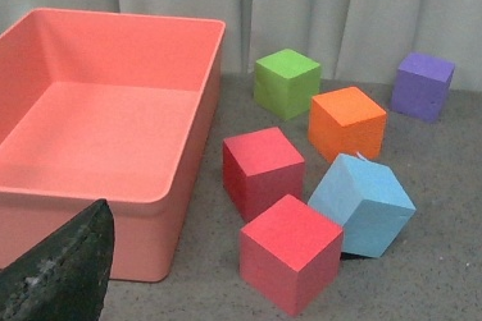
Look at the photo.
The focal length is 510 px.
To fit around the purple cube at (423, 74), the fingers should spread 2.6 inches.
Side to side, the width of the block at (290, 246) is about 3.3 inches.
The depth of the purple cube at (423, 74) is 24.7 inches.
